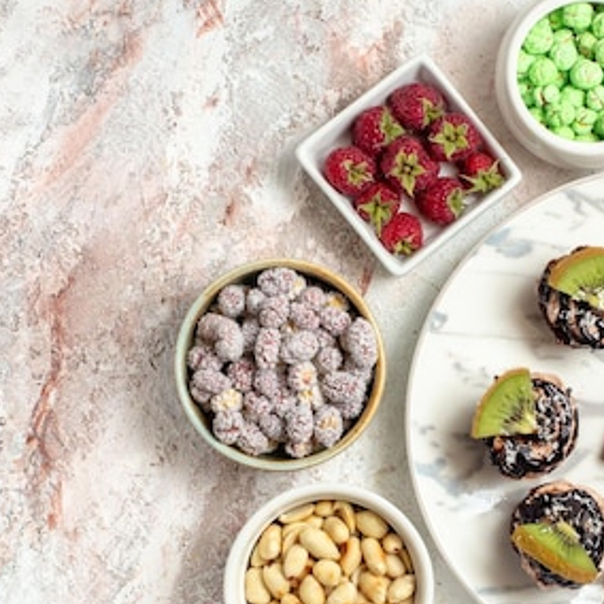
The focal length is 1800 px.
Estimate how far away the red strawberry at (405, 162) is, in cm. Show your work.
Edges: (389, 144), (426, 187)
True span ≈ 3.0 cm
Span in the image = √((426 − 389)² + (187 − 144)²) = 57 px
Depth = focal length × true span ÷ span in the image = 1800 × 3.0 ÷ 57 = 94.7 cm
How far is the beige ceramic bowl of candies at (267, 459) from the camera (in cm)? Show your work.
Edges: (172, 365), (386, 365)
True span ≈ 11.1 cm
Span in the image = 386 − 172 = 214 px
Depth = focal length × true span ÷ span in the image = 1800 × 11.1 ÷ 214 = 93.4 cm
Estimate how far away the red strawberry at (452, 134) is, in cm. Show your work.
Edges: (431, 152), (475, 126)
True span ≈ 2.7 cm
Span in the image = √((475 − 431)² + (152 − 126)²) = 51 px
Depth = focal length × true span ÷ span in the image = 1800 × 2.7 ÷ 51 = 95.3 cm
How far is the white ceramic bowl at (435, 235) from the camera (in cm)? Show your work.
Edges: (339, 216), (474, 112)
True span ≈ 8.9 cm
Span in the image = √((474 − 339)² + (216 − 112)²) = 170 px
Depth = focal length × true span ÷ span in the image = 1800 × 8.9 ÷ 170 = 94.2 cm
